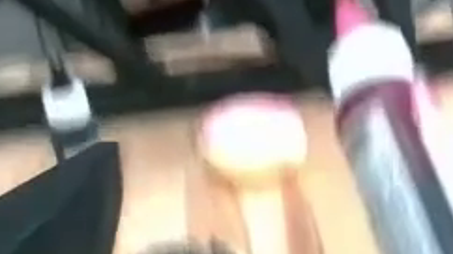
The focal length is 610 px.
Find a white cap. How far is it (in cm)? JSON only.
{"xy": [371, 58], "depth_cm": 18.5}
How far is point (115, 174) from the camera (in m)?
0.100
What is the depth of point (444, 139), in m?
0.166
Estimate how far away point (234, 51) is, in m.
0.662
